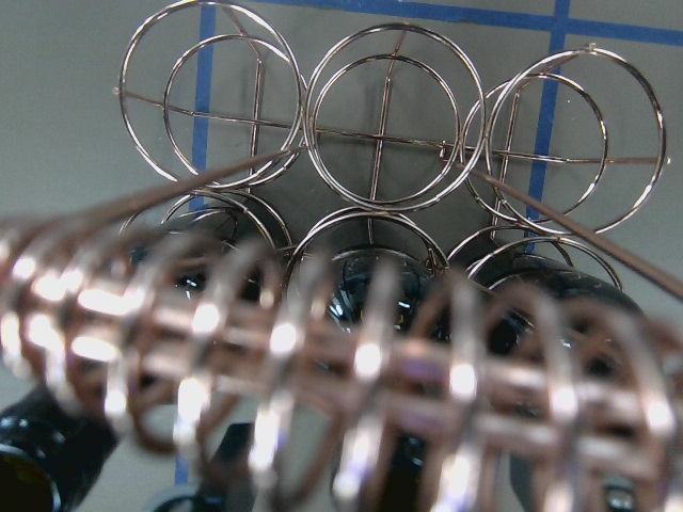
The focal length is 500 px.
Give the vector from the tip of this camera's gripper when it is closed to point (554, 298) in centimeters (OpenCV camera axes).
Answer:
(7.4, -4.0, 4.2)

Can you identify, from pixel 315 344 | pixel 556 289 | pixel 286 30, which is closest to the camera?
pixel 315 344

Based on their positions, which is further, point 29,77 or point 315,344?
point 29,77

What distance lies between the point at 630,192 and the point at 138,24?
360 millimetres

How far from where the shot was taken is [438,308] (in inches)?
7.80

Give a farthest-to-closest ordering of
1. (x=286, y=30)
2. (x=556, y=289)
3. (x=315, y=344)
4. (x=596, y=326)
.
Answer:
1. (x=286, y=30)
2. (x=556, y=289)
3. (x=596, y=326)
4. (x=315, y=344)

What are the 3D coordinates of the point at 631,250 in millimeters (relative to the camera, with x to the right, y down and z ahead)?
(206, -4, 355)

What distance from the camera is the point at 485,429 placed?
9.9 cm

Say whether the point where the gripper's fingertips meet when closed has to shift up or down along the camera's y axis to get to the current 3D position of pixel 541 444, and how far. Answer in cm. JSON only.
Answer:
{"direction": "up", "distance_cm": 1.8}

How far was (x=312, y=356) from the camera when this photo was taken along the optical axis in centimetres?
9.7

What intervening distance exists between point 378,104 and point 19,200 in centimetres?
26.6

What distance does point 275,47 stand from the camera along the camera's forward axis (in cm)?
32.5

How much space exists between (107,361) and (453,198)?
280mm

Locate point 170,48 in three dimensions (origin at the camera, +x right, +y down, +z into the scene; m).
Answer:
(-0.119, -0.142, 0.339)

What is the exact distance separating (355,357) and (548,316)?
5.7cm

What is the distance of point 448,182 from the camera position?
13.71 inches

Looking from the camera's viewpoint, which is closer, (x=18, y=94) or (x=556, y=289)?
(x=556, y=289)

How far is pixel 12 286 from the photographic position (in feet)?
0.366

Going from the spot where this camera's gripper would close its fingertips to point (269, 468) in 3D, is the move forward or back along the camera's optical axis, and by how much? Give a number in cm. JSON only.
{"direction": "back", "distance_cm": 5.9}

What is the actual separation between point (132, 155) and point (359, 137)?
0.160m

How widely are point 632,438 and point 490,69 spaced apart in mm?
286

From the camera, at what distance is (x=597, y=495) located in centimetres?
10.5

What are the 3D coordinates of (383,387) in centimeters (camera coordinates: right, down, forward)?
(0.8, 2.5, 9.6)

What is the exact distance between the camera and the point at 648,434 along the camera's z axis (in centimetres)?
10.0

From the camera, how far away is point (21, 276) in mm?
112

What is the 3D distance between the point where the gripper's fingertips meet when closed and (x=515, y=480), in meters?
0.066

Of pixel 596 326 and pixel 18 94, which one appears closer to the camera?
pixel 596 326
